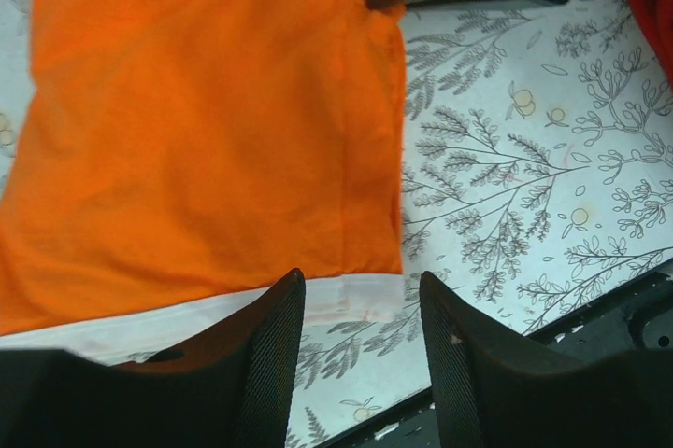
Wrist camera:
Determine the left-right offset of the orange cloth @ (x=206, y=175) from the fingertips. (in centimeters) Close to 7 cm left.
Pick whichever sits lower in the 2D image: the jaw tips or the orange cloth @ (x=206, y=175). The jaw tips are lower in the 2D image.
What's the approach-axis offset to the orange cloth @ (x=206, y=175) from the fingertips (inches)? Close to 2 in.
